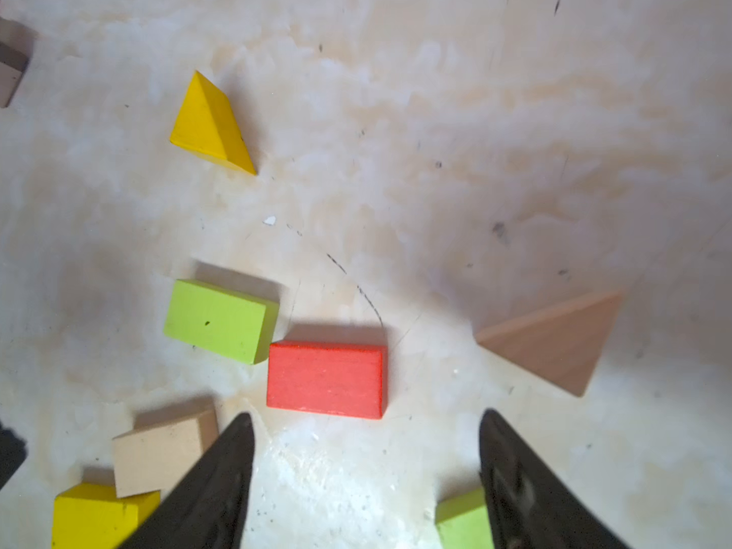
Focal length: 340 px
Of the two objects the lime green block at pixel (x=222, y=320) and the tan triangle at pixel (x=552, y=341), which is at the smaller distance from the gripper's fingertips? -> tan triangle
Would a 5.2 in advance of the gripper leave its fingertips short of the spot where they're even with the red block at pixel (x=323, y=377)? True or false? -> False.
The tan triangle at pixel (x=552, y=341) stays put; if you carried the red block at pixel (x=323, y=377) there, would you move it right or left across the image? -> right
